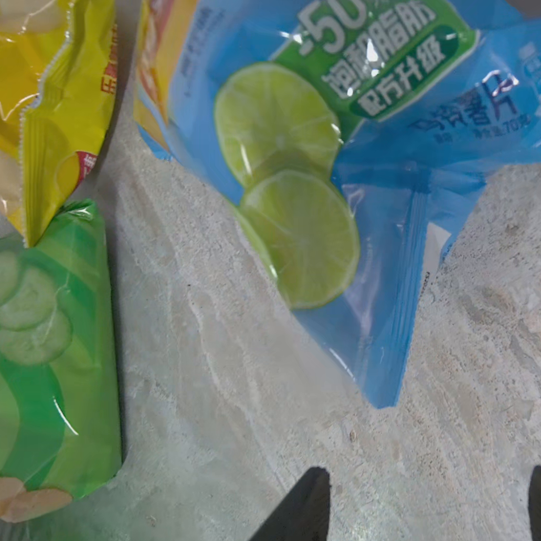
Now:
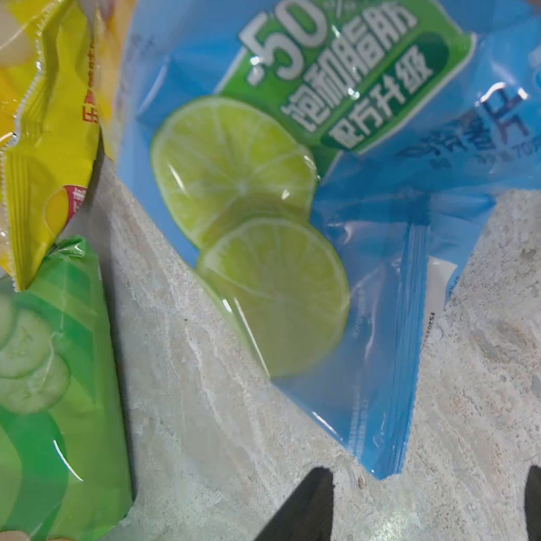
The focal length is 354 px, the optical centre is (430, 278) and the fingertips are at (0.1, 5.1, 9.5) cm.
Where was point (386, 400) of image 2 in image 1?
[387, 339]
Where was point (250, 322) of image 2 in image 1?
[276, 260]
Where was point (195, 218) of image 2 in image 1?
[244, 161]
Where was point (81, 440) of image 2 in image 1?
[78, 395]
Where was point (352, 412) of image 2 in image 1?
[358, 346]
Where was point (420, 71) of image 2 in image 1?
[435, 55]
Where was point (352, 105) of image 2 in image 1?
[380, 78]
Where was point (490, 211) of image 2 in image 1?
[481, 190]
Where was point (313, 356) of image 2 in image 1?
[327, 294]
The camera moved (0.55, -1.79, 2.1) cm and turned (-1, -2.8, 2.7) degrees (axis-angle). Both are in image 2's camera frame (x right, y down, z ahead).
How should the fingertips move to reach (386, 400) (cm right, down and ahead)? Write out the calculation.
Same point in image 1: (387, 339)
Lens distortion: small
Without the rotation = (387, 339) rotated by (1, 2.8, -2.7) degrees = (407, 334)
Shift in y = 334 - 400 = -66 px
Pixels from centre = 334 - 278 = 56 px
Depth = (focal length * move down - pixels from centre * move ahead) / shift = (354 * (-1.79) - 56 * 2.1) / (-66) = (-633.66 - 117.6) / (-66) = -751.26 / (-66) = 11.4 cm
Right of the camera: about -1.4 cm
Down from the camera: about 3.7 cm
Offset = (right, down, depth) - fingertips = (-1.4, 3.7, 11.4) - (0.1, 5.1, 9.5) = (-1.5, -1.4, 1.9) cm
Between the fingers? no
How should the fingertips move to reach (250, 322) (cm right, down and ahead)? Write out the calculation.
Same point in image 1: (276, 260)
Lens distortion: small
Without the rotation = (276, 260) rotated by (1, 2.8, -2.7) degrees = (295, 261)
Shift in y = 261 - 322 = -61 px
Pixels from centre = 261 - 278 = -17 px
Depth = (focal length * move down - pixels from centre * move ahead) / shift = (354 * (-1.79) - (-17) * 2.1) / (-61) = (-633.66 - (-35.7)) / (-61) = -597.96 / (-61) = 9.8 cm
Right of the camera = (x - centre x) * depth / focal length = (250 - 430) * 9.8 / 354 = -5.0 cm
Down from the camera = (y - centre y) * depth / focal length = (322 - 278) * 9.8 / 354 = 1.2 cm
Offset = (right, down, depth) - fingertips = (-5.0, 1.2, 9.8) - (0.1, 5.1, 9.5) = (-5.1, -3.9, 0.3) cm
Between the fingers? no
